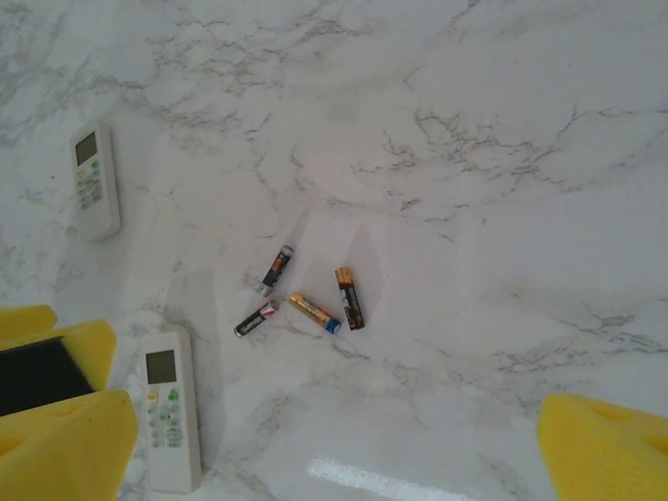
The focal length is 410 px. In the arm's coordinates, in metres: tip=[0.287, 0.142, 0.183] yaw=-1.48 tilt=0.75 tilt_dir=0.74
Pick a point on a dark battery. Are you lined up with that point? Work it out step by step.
Dark battery: at (286, 253)
Going straight down, the gripper lands at: (480, 352)
Offset right in the image ≈ -0.134 m
Offset up in the image ≈ 0.067 m
Image right, in the arm's axes = (cos(yaw), sin(yaw)) = (cos(-1.48), sin(-1.48)) = (0.091, -0.996)
Image up, in the arm's axes = (-sin(yaw), cos(yaw)) = (0.996, 0.091)
Move = offset right * image right + offset up * image up = -0.134 * (0.091, -0.996) + 0.067 * (0.996, 0.091) = (0.055, 0.140) m
Goal = tip + move = (0.287, 0.142) + (0.055, 0.140) = (0.342, 0.282) m
Length of the move = sqrt(0.055^2 + 0.140^2) = 0.150 m
Lined up (within 0.02 m)? 0.150 >= 0.02, so no
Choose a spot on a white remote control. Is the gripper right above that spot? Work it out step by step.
White remote control: at (170, 414)
Going straight down, the gripper lands at: (480, 352)
Offset right in the image ≈ -0.249 m
Offset up in the image ≈ -0.062 m
Image right, in the arm's axes = (cos(yaw), sin(yaw)) = (cos(-1.48), sin(-1.48)) = (0.091, -0.996)
Image up, in the arm's axes = (-sin(yaw), cos(yaw)) = (0.996, 0.091)
Move = offset right * image right + offset up * image up = -0.249 * (0.091, -0.996) + (-0.062) * (0.996, 0.091) = (-0.084, 0.242) m
Goal = tip + move = (0.287, 0.142) + (-0.084, 0.242) = (0.203, 0.384) m
Length of the move = sqrt((-0.084)^2 + 0.242^2) = 0.256 m
Lined up (within 0.02 m)? 0.256 >= 0.02, so no
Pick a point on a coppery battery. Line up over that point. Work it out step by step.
Coppery battery: at (344, 273)
Going straight down, the gripper lands at: (480, 352)
Offset right in the image ≈ -0.085 m
Offset up in the image ≈ 0.050 m
Image right, in the arm's axes = (cos(yaw), sin(yaw)) = (cos(-1.48), sin(-1.48)) = (0.091, -0.996)
Image up, in the arm's axes = (-sin(yaw), cos(yaw)) = (0.996, 0.091)
Move = offset right * image right + offset up * image up = -0.085 * (0.091, -0.996) + 0.050 * (0.996, 0.091) = (0.042, 0.089) m
Goal = tip + move = (0.287, 0.142) + (0.042, 0.089) = (0.329, 0.231) m
Length of the move = sqrt(0.042^2 + 0.089^2) = 0.098 m
Lined up to begin with (within 0.02 m)? 0.098 >= 0.02, so no
